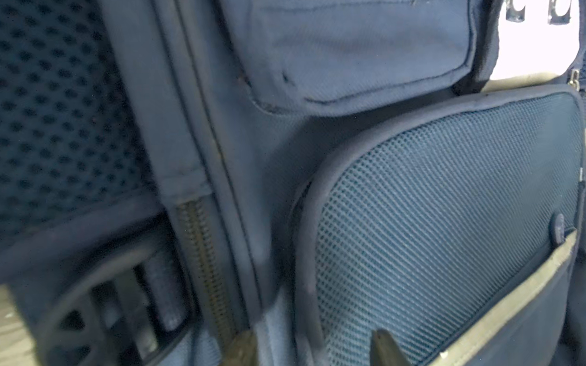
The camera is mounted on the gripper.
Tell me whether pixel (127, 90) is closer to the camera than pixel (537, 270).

Yes

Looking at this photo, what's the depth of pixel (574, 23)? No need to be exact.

The range from the camera to pixel (574, 23) is 19 centimetres.

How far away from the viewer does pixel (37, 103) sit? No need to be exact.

Judging by eye, pixel (37, 103) is 7 centimetres from the camera.

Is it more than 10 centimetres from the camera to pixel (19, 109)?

No

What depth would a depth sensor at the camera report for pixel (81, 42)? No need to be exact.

The picture puts pixel (81, 42) at a depth of 7 centimetres.

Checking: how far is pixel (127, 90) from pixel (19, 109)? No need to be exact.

The real-world distance between pixel (127, 90) and pixel (19, 109) is approximately 2 centimetres.

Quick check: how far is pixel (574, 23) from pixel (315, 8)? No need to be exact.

Pixel (574, 23) and pixel (315, 8) are 21 centimetres apart.

